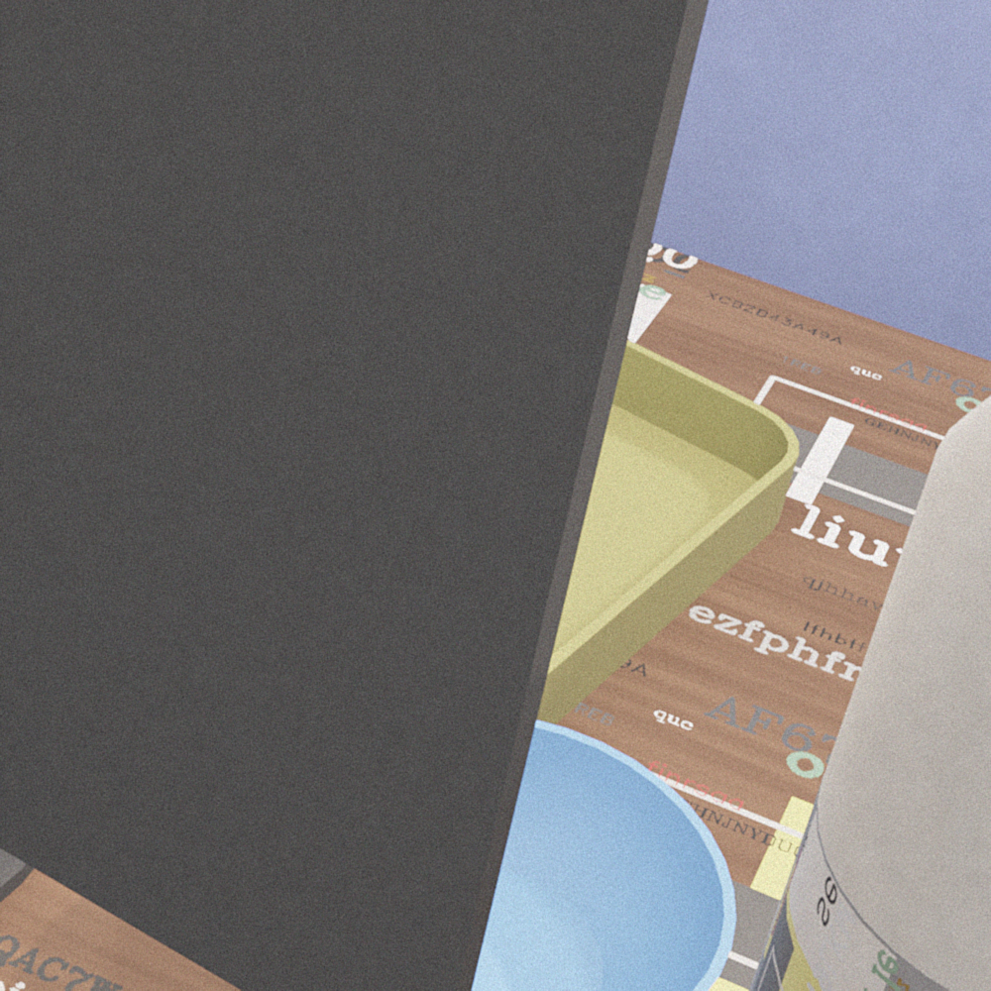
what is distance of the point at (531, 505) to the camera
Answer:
about 34.5cm
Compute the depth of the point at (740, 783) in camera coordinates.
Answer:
about 65.3cm
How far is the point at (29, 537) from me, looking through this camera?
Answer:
about 40.9cm
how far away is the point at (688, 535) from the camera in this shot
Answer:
about 74.7cm
